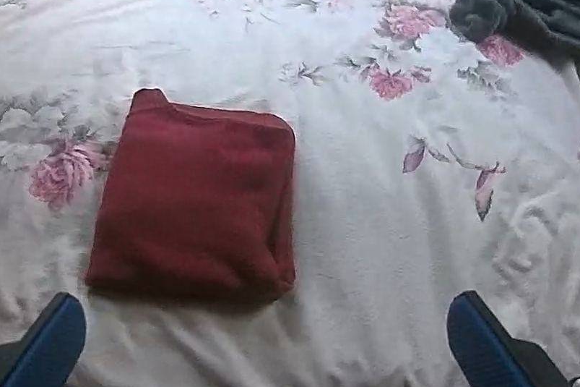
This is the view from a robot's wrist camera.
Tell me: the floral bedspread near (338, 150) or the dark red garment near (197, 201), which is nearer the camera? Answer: It's the dark red garment.
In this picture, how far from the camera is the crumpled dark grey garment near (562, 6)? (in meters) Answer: That's 0.846 m.
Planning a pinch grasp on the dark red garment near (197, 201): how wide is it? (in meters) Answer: It's about 0.245 m across.
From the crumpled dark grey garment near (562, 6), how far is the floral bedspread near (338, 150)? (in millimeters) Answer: Just about 745 mm.
